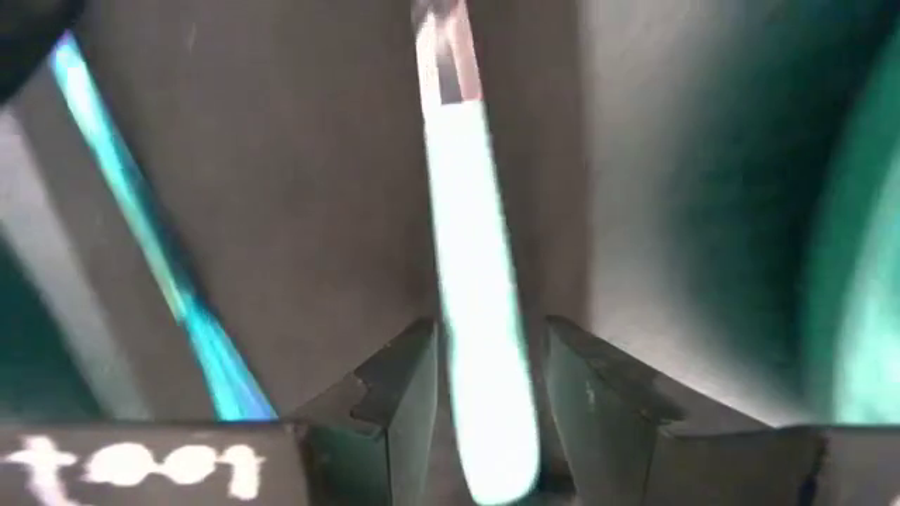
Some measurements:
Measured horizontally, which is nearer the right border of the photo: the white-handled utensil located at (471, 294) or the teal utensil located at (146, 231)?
the white-handled utensil
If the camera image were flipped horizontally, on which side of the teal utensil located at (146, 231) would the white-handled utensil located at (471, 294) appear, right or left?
left
